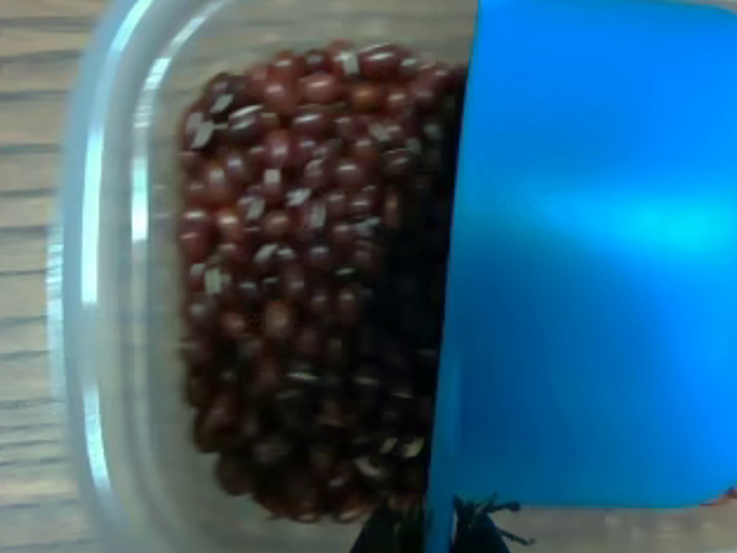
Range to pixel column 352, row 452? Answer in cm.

13.8 centimetres

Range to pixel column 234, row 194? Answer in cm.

13.8 centimetres

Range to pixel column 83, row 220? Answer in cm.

17.3 centimetres

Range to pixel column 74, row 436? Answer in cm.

17.1 centimetres

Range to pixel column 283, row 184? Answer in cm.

13.9 centimetres

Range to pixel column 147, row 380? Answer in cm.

17.1 centimetres

